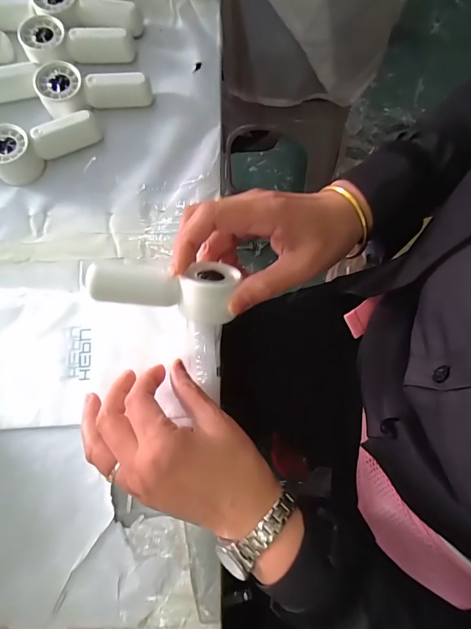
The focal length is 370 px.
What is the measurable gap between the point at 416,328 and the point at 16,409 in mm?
335

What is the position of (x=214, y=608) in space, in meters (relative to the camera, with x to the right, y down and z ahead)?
(-0.017, 0.238, 0.296)

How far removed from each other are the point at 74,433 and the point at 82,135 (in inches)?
11.41

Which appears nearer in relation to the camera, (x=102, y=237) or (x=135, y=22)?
(x=102, y=237)

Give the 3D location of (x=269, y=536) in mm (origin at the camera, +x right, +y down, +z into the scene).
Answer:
(22, 139, 230)

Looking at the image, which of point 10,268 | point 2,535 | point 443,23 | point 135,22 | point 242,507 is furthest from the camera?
point 443,23

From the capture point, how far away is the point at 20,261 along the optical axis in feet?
1.200

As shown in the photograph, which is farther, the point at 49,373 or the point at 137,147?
the point at 137,147

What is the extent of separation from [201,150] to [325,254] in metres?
0.202

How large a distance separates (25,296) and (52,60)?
0.801 feet

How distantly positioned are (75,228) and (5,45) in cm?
21.7

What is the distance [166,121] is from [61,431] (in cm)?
32.8

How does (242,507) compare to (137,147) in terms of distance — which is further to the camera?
(137,147)

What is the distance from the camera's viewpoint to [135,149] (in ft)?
1.303

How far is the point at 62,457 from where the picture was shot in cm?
32.3

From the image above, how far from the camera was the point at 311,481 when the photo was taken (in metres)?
0.295

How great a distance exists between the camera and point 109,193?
38.7cm

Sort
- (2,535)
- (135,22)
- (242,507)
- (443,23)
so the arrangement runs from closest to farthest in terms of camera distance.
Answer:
1. (242,507)
2. (2,535)
3. (135,22)
4. (443,23)

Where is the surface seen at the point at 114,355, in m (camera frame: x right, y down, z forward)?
(-0.111, 0.037, 0.341)

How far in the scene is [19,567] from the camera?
301mm

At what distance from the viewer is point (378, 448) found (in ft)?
1.086

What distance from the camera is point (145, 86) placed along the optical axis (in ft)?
1.270

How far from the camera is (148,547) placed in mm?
303
